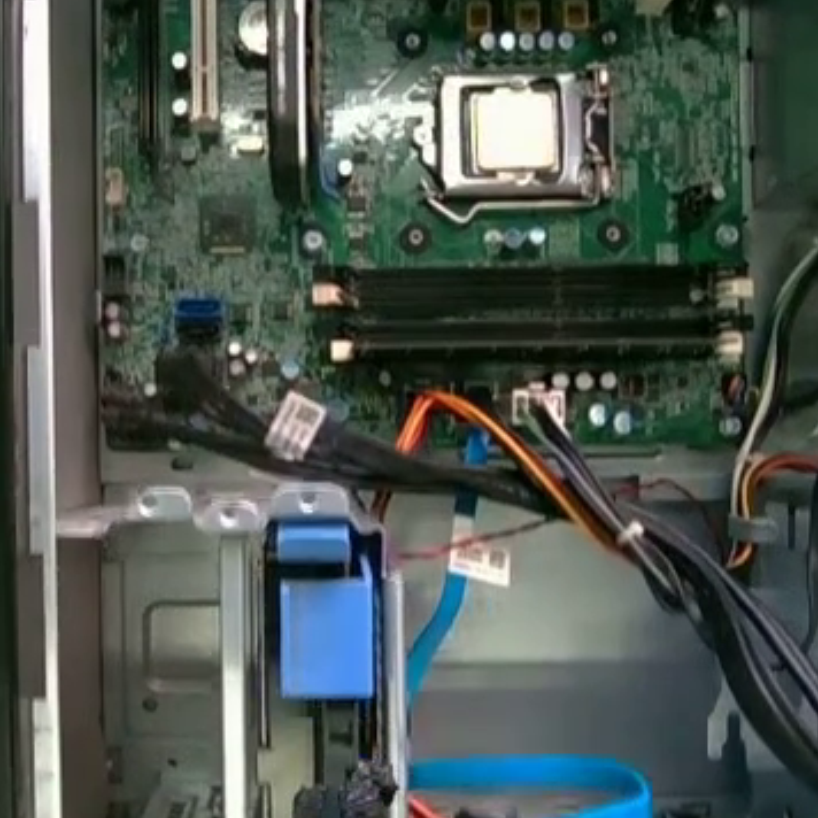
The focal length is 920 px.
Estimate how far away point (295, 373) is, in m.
0.34
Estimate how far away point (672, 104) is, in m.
0.34
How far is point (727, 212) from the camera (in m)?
0.34
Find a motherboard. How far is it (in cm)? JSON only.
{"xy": [426, 148], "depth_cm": 34.3}
